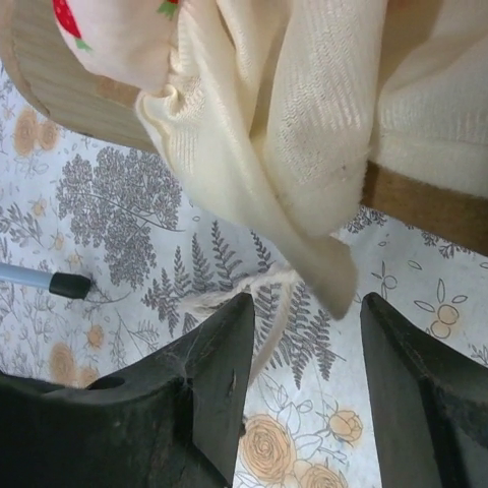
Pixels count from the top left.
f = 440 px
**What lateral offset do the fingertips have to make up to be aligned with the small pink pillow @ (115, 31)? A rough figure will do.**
Just about 37 millimeters to the left.

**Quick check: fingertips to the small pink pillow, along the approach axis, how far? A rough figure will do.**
Looks like 6 millimeters.

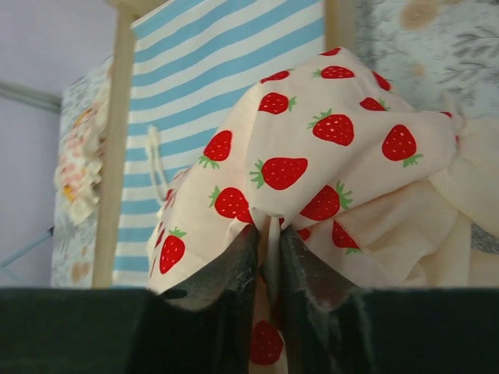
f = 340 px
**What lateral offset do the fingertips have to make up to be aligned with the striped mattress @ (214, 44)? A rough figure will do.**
Just about 69 millimeters to the left.

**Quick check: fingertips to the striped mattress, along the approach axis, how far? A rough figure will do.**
Looks like 333 millimeters.

